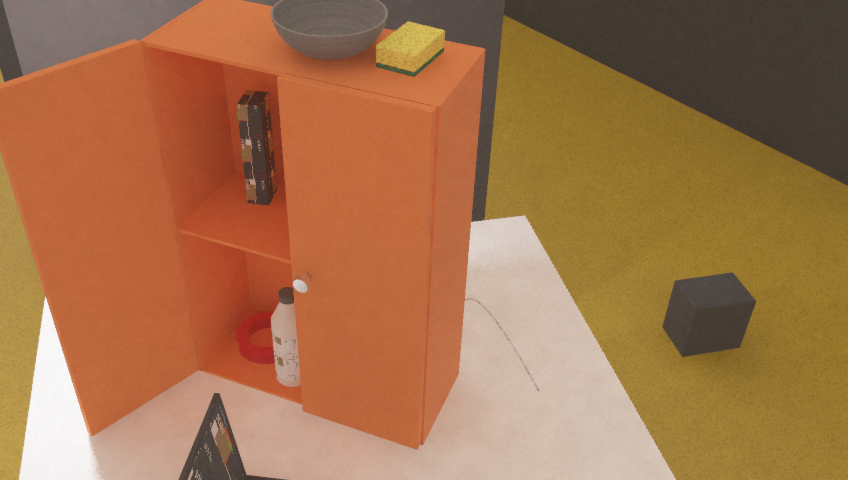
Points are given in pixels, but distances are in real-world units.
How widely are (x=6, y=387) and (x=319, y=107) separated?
193.7 centimetres

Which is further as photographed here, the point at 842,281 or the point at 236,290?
the point at 842,281

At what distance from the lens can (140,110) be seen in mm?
1216

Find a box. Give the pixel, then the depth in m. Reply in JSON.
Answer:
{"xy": [257, 146], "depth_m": 1.348}

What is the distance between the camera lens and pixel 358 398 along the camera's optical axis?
1407 mm

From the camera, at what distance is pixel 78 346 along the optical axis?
52.00 inches

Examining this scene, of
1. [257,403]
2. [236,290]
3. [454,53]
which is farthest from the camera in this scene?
[236,290]

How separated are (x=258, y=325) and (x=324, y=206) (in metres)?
0.508

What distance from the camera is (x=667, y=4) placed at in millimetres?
3979

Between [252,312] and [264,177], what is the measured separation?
383 millimetres

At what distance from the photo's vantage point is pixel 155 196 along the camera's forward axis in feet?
4.278

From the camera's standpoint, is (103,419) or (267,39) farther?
(103,419)

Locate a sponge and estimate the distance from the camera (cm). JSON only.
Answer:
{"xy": [410, 49], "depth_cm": 110.5}

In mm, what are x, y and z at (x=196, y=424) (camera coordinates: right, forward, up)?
(-382, 1457, -310)

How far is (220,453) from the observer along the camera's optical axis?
125.9cm

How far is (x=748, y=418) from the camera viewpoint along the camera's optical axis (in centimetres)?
257.2

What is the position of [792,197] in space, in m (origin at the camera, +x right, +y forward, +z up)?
(1.492, 3.512, 0.172)

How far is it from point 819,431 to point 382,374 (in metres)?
1.742

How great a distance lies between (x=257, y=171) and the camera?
4.518ft
